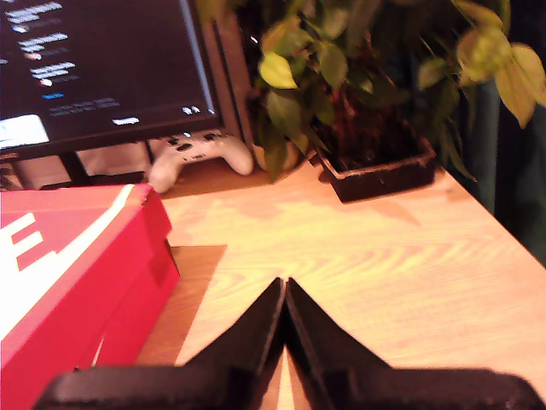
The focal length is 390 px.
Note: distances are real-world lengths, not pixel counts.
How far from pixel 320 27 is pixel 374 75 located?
3.18 inches

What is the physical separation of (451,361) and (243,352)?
0.820 feet

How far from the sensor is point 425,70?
0.39 meters

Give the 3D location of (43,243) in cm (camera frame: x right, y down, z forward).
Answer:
(-18.4, 3.0, 30.6)

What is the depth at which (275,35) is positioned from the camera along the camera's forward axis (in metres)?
0.41

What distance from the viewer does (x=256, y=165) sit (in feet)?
1.95

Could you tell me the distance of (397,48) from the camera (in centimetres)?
39.9

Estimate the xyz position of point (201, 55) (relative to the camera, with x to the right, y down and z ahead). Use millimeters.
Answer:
(-82, -160, 418)

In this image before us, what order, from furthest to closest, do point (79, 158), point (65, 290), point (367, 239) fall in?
1. point (79, 158)
2. point (367, 239)
3. point (65, 290)

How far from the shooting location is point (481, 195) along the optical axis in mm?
616

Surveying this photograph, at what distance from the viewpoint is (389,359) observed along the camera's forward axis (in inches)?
11.43

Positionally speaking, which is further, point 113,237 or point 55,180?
point 55,180

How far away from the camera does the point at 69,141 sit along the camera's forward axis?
1.545 feet

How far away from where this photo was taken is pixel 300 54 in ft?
1.31

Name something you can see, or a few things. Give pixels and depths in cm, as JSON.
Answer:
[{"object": "potted plant", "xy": [367, 111], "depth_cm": 47.6}, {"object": "desk", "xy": [367, 255], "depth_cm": 38.8}, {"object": "red shoebox", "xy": [77, 264], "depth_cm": 27.5}, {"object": "white game controller", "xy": [200, 157], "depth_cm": 59.2}]

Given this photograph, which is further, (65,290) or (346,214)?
(346,214)

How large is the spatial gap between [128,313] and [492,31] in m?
0.39

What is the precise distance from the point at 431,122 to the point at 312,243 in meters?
0.20
